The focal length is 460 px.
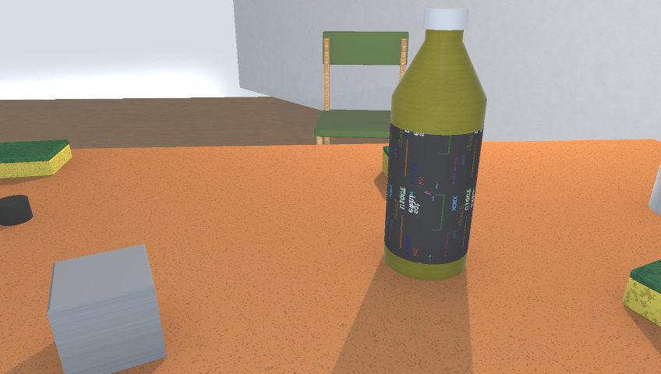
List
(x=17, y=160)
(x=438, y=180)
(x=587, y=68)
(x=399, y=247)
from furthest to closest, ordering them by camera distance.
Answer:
(x=587, y=68), (x=17, y=160), (x=399, y=247), (x=438, y=180)

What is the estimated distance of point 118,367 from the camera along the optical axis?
274 millimetres

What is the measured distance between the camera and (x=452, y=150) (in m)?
0.323

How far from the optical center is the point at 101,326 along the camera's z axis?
261mm

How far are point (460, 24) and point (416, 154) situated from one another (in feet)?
0.300

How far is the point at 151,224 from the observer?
1.488 feet

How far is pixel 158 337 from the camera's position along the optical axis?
27.9 centimetres

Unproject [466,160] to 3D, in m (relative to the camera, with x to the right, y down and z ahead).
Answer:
(0.097, -0.019, 0.330)

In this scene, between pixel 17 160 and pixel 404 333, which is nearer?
pixel 404 333

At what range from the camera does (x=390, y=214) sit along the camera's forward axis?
0.366 metres

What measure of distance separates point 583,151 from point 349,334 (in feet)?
1.697

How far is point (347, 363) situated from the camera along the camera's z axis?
28.3 centimetres

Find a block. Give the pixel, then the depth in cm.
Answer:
(105, 312), 25.8 cm

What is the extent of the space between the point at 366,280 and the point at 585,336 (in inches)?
6.05

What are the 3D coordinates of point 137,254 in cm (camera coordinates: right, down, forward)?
(-12.3, 4.3, 29.7)

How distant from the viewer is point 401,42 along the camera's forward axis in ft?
7.416

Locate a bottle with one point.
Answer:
(434,153)

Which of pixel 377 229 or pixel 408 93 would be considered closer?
pixel 408 93

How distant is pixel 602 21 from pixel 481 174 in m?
2.366

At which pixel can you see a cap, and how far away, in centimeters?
[15, 210], 44.7 centimeters
